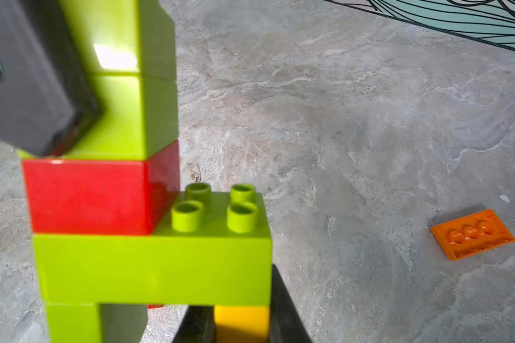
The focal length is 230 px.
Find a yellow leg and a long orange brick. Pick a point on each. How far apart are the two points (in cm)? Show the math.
Yellow leg: at (241, 319), depth ≈ 6.8 cm
Long orange brick: at (472, 234), depth ≈ 23.8 cm
Offset across the image ≈ 24.7 cm
Depth offset = 23.8 - 6.8 = 17.0 cm
Distance = √(offset across the image² + depth offset²) = √(24.7² + 17.0²) = 30.0 cm
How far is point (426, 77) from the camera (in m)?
0.349
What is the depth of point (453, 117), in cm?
31.3
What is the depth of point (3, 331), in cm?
24.7
